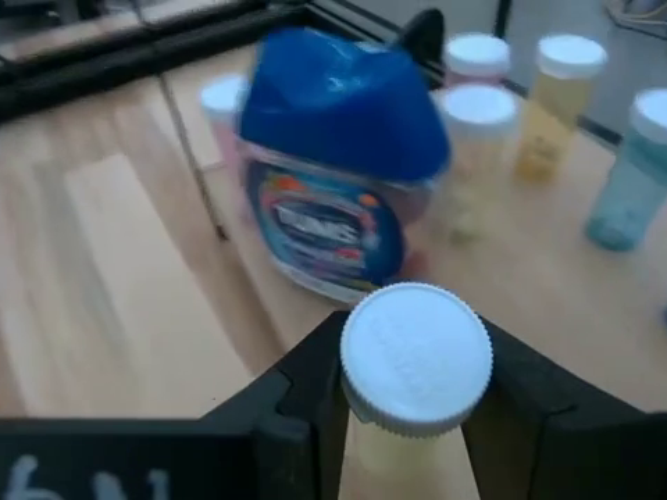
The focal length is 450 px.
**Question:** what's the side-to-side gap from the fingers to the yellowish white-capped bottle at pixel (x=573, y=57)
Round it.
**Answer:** 8 cm to the right

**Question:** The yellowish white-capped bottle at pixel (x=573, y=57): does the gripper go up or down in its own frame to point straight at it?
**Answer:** up

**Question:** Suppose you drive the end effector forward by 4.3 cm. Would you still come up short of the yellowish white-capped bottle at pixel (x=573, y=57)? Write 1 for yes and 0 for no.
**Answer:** 1

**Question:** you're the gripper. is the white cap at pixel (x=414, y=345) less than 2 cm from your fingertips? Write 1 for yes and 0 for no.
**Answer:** 0

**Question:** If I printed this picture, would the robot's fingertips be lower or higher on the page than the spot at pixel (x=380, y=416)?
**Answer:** higher

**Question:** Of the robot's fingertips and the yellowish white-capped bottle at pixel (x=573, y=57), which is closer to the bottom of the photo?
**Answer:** the robot's fingertips

